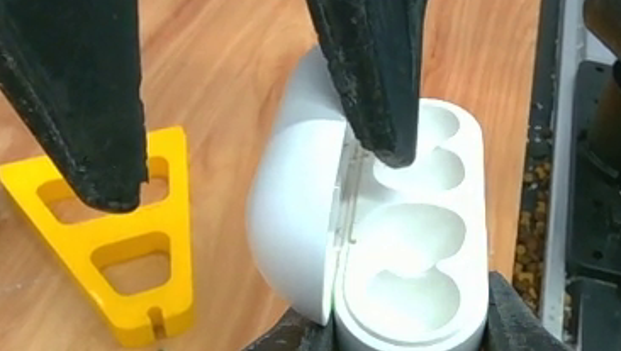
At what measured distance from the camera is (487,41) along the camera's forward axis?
538 millimetres

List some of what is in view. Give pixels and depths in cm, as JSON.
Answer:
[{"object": "white charging case", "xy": [414, 251], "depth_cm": 11.6}, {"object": "yellow triangle", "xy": [112, 234], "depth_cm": 37.1}, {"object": "lid", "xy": [284, 192], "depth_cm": 10.8}]

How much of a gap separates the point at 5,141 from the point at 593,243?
332mm

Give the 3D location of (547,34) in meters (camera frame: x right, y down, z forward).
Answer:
(0.190, -0.113, 0.569)

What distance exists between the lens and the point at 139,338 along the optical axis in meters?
0.34

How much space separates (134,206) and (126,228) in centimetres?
23.7

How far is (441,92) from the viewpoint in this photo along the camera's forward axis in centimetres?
49.1

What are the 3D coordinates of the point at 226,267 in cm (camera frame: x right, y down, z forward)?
(-4.1, 4.6, 37.9)

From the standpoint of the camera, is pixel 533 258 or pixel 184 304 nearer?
pixel 184 304

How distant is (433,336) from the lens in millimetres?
103

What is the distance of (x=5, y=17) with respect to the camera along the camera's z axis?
12.2cm

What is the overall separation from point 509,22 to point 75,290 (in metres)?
0.37

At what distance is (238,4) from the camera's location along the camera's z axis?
1.813 feet

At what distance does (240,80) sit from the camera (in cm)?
48.7

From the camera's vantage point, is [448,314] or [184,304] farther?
[184,304]

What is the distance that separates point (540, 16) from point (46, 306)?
43.1 cm

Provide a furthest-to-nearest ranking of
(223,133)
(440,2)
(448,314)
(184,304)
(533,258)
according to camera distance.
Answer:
(440,2) → (223,133) → (533,258) → (184,304) → (448,314)

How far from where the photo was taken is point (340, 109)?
118mm
